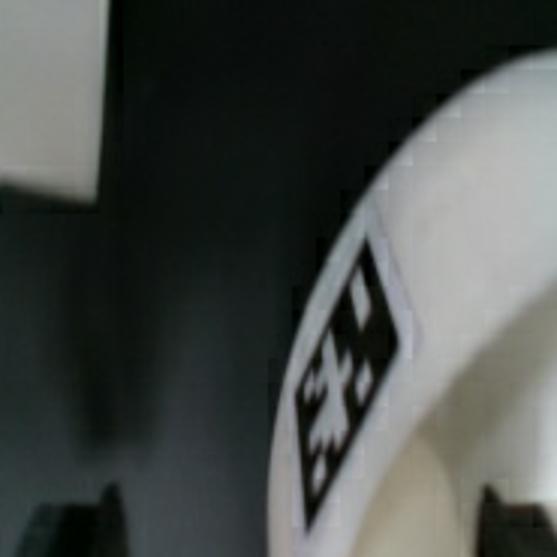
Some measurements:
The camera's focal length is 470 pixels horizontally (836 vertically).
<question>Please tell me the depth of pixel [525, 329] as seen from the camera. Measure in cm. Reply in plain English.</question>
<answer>From the viewpoint of this photo, pixel [525, 329] is 9.1 cm away.</answer>
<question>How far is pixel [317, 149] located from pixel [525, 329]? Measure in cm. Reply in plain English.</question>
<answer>Between pixel [317, 149] and pixel [525, 329], the distance is 4.5 cm.</answer>
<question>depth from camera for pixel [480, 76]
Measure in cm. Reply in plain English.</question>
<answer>From the viewpoint of this photo, pixel [480, 76] is 8.2 cm away.</answer>
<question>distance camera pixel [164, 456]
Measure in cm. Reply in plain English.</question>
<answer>Relative to the camera, pixel [164, 456] sits at a depth of 9.3 cm.</answer>
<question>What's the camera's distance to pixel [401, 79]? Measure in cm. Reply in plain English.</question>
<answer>The distance between the lens and pixel [401, 79] is 8.1 cm.</answer>
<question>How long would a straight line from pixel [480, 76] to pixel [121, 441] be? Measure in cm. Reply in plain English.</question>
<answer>The Euclidean distance from pixel [480, 76] to pixel [121, 441] measures 7.6 cm.</answer>
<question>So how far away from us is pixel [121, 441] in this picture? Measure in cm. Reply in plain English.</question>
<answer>The camera sees pixel [121, 441] at a depth of 9.3 cm.</answer>
